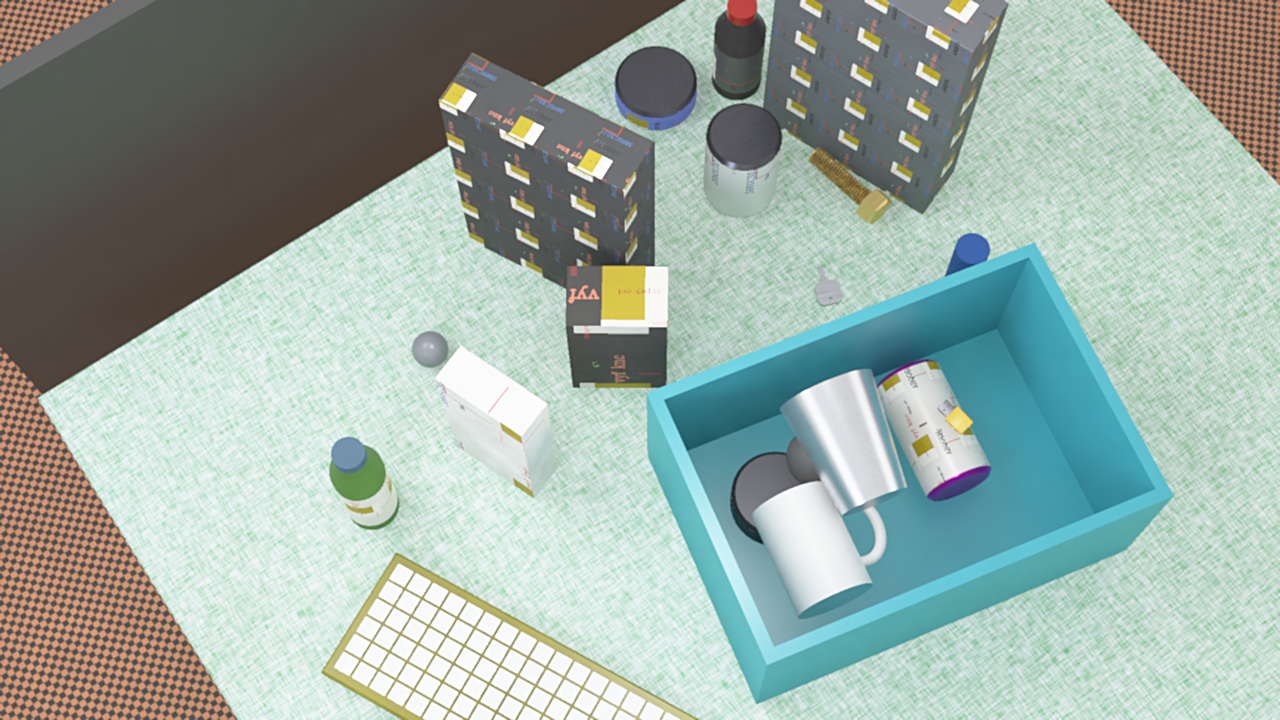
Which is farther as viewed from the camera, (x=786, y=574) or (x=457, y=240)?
(x=457, y=240)

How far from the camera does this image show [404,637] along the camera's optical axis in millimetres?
1660

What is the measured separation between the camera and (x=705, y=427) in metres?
1.69

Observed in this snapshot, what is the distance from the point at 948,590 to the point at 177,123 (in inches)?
33.38

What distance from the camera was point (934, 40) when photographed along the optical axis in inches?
61.53

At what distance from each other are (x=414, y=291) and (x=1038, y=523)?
0.65 meters

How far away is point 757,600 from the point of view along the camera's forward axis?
66.22 inches

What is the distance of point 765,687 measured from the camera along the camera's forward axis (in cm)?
158.5

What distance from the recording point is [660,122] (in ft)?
6.07

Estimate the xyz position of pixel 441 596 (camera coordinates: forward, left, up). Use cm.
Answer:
(167.1, 18.4, -21.9)

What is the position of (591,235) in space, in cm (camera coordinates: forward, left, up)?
(165.0, 4.4, 11.4)

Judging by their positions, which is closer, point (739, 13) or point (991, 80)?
point (739, 13)

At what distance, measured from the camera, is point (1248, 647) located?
65.55 inches

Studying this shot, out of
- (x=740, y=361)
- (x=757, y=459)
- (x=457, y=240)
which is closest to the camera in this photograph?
(x=740, y=361)

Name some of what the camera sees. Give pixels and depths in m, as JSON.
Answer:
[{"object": "key", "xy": [827, 290], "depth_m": 1.798}, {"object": "cup", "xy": [847, 440], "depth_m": 1.568}]

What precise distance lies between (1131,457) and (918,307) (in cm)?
22.8

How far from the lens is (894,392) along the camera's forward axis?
1.70m

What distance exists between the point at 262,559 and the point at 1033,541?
712 mm
